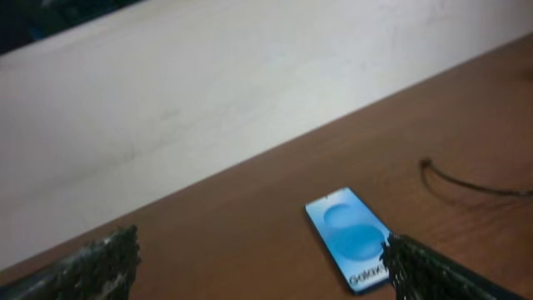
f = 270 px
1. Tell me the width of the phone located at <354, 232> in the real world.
7.4 centimetres
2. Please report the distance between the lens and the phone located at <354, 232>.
33.0 centimetres
